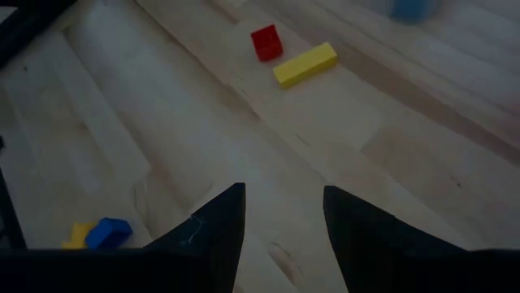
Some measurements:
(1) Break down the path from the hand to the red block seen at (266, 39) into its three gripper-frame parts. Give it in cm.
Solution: Left: 0.7 cm, up: 6.7 cm, forward: 25.3 cm.
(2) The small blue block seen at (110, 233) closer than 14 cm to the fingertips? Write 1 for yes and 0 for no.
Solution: 0
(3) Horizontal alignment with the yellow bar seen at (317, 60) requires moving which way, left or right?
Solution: Right.
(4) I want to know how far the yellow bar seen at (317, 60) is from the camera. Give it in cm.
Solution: Around 30.4 cm.
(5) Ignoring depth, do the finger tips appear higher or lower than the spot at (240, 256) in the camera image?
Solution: Higher.
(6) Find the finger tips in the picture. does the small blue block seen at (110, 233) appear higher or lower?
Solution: Lower.
